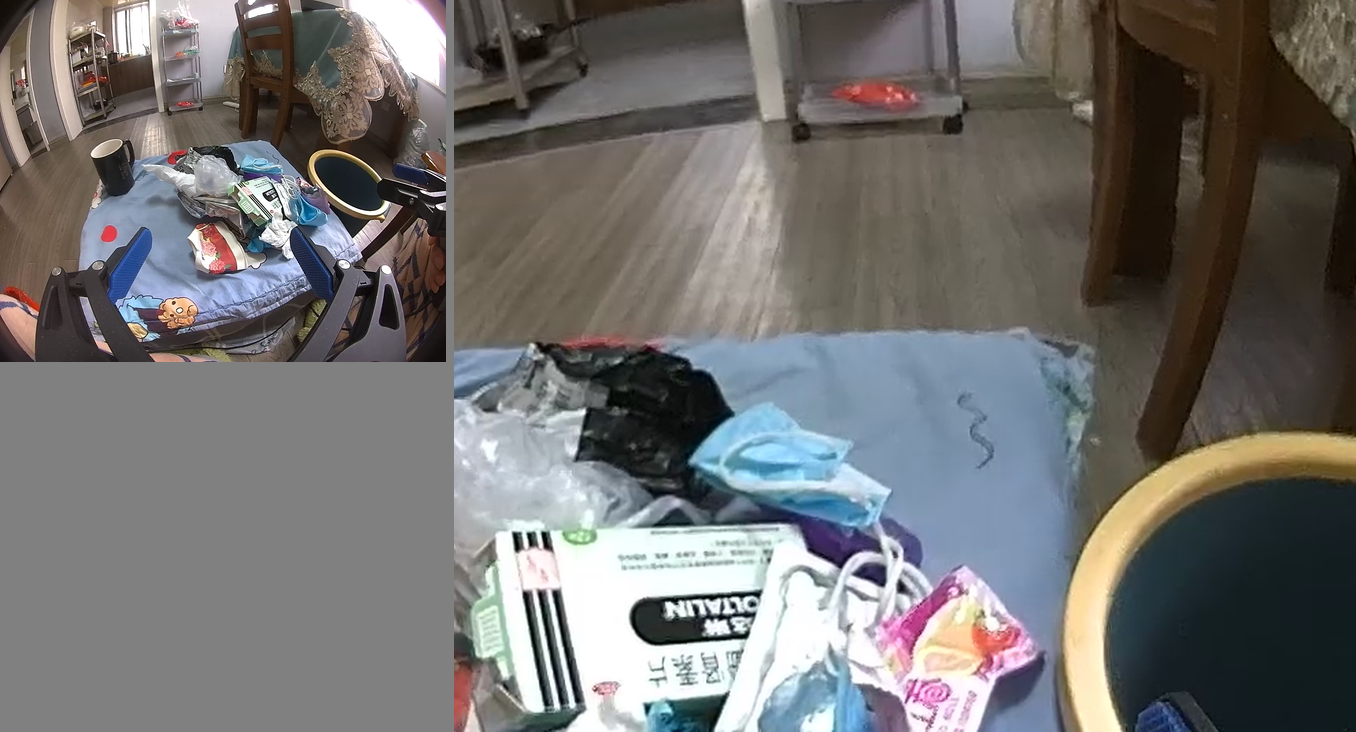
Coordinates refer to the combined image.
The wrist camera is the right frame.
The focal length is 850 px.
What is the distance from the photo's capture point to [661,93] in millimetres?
2179

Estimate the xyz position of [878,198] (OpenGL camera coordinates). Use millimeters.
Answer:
(-40, 281, -1387)

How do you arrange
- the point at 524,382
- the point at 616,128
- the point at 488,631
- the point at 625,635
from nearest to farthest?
the point at 488,631, the point at 625,635, the point at 524,382, the point at 616,128

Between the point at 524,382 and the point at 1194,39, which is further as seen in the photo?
the point at 1194,39

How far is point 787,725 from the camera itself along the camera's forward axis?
27.2 centimetres

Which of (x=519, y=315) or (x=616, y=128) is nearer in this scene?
(x=519, y=315)

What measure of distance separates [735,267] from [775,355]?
712mm

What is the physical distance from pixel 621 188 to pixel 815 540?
4.493ft

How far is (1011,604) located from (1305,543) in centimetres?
16.9

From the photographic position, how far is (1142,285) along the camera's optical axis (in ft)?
3.604

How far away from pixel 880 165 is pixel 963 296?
52.4cm

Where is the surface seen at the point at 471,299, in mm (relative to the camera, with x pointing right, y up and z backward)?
(-671, 119, -1196)

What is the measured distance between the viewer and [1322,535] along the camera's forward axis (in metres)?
0.388

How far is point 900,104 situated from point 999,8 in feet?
1.094

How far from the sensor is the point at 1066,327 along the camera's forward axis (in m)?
1.008

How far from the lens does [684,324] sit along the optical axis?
1063 mm

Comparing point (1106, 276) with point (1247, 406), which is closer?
point (1247, 406)

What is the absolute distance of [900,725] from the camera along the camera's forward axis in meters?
0.227

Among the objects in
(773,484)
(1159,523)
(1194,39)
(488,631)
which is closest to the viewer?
(488,631)

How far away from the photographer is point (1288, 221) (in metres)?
1.282

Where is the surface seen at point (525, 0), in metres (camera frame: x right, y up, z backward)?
(-1.229, 1.289, -2.475)

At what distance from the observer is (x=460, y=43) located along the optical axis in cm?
237.4

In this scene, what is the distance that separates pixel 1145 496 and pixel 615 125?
1.915 metres
